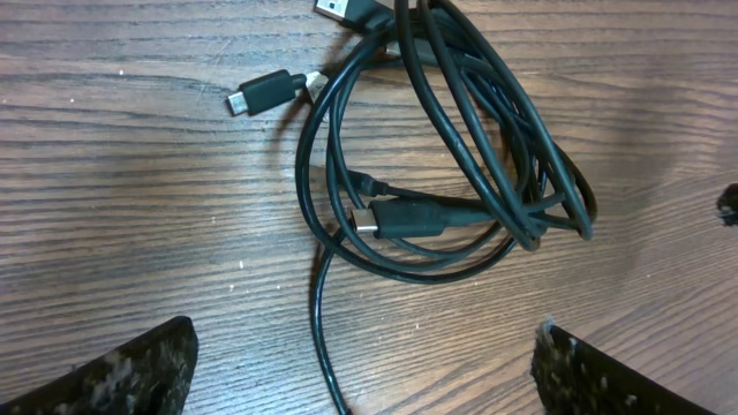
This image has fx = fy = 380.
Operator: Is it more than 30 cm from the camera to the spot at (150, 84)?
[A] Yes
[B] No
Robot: B
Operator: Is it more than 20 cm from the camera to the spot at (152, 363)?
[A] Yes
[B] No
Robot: B
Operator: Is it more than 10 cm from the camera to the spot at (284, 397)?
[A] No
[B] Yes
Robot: B
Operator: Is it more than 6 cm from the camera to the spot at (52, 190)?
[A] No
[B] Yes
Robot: B
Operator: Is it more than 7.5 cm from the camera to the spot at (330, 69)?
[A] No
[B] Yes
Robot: B
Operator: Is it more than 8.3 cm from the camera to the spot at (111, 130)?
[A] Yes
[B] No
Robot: A
